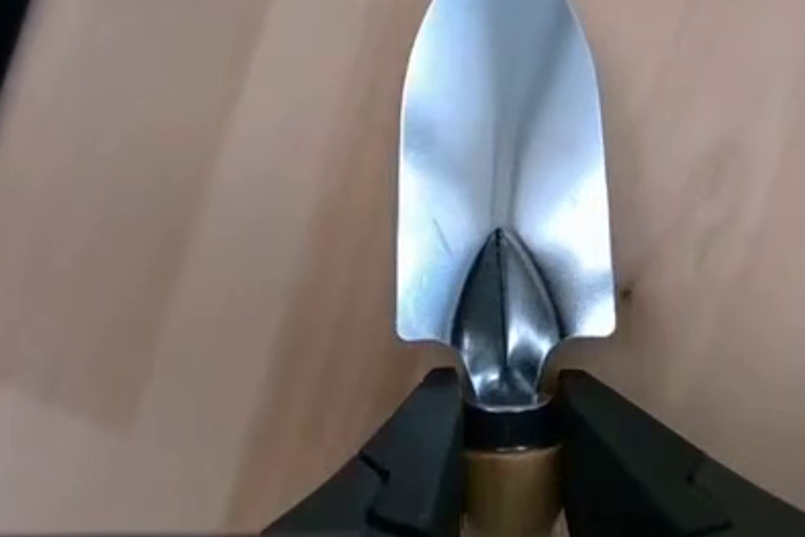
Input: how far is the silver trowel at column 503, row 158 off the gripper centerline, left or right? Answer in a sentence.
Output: The left-right offset of the silver trowel at column 503, row 158 with respect to the end effector is 3 mm left.
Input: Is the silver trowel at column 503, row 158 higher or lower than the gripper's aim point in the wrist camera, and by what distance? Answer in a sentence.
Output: Aligning the fingers with the silver trowel at column 503, row 158, as seen in the wrist camera, takes a vertical move of 39 mm up.
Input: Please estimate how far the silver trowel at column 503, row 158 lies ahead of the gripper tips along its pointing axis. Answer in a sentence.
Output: Ignoring sideways offset, the silver trowel at column 503, row 158 is ahead of the fingertips along the approach axis by 5 mm.
